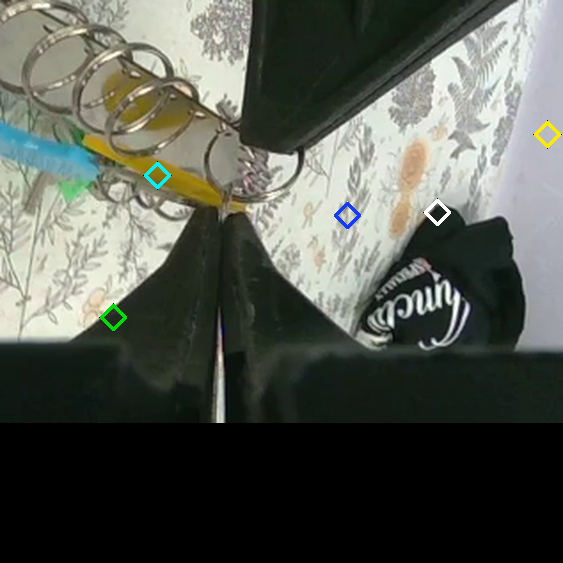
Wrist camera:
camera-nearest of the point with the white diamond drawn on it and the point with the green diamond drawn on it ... The point with the green diamond drawn on it.
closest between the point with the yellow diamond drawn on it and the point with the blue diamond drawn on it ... The point with the blue diamond drawn on it.
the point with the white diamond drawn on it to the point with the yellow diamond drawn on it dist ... 180 mm.
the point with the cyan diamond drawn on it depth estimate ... 162 mm.
